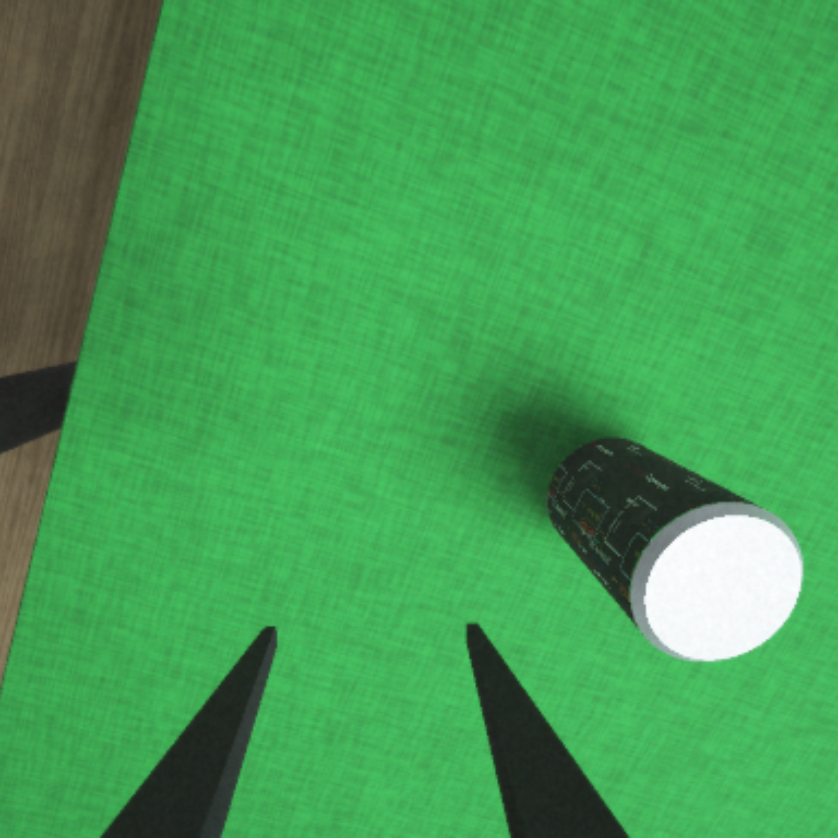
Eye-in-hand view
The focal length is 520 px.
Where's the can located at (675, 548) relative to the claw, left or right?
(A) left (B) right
B
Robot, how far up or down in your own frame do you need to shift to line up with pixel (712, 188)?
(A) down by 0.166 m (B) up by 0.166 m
B
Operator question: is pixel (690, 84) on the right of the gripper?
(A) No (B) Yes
B
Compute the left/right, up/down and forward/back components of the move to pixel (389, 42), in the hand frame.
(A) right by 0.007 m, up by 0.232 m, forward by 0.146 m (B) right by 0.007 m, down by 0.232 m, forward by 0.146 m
A
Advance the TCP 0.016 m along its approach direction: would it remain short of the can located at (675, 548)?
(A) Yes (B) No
A
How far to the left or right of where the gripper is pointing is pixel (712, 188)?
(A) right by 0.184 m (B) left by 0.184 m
A
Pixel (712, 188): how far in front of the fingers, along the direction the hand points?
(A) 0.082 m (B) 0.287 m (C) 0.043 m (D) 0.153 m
D
